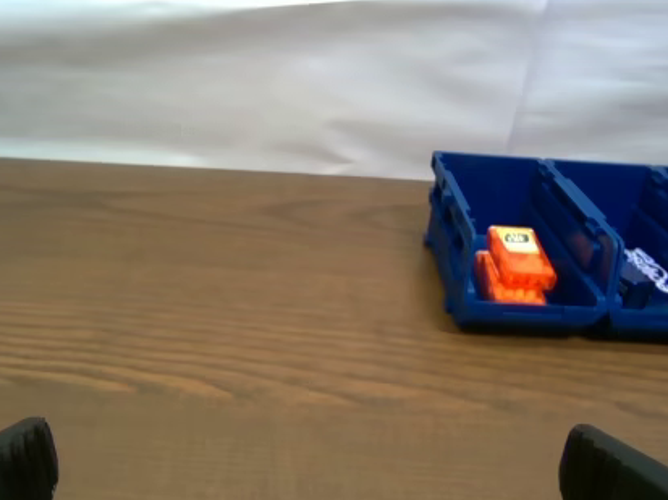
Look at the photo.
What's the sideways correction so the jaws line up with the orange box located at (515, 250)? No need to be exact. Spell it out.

Right: one hundred fifty-seven millimetres.

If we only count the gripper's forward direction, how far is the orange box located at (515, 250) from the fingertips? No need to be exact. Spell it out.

Two hundred ninety-seven millimetres.

